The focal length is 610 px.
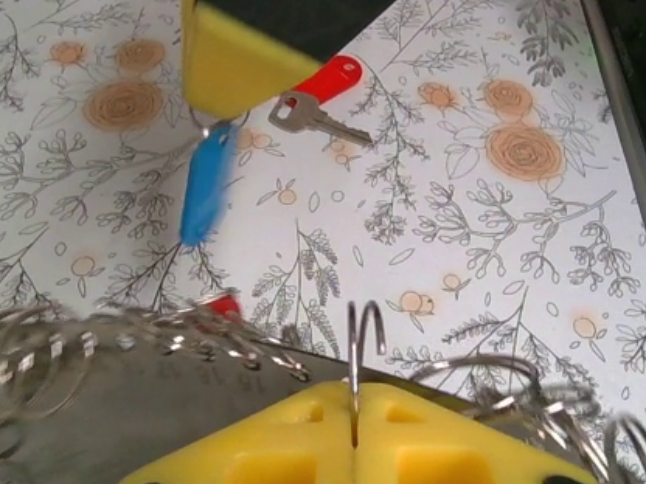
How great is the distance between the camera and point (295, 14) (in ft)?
0.48

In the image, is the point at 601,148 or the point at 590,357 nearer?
the point at 590,357

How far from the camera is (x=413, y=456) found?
7.4cm

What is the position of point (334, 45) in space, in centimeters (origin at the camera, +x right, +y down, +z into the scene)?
(0.3, -5.1, 15.3)

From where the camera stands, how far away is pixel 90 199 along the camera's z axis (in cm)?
26.9

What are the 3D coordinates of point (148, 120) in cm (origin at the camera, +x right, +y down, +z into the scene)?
(-8.7, -6.1, 29.9)

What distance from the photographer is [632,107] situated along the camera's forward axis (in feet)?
1.05

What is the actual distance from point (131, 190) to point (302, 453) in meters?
0.22

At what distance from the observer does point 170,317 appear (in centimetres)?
23.6

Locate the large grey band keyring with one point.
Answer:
[98,408]

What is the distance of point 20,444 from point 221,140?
0.398ft

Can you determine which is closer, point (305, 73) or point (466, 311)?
point (305, 73)

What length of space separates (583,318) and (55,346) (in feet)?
0.67

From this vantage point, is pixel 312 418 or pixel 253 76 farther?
pixel 253 76

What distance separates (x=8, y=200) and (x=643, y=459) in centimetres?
27.1

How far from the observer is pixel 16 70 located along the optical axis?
317 mm

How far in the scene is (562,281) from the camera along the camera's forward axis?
0.830ft

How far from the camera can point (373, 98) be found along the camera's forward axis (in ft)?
1.03

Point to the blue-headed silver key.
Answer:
(207, 188)
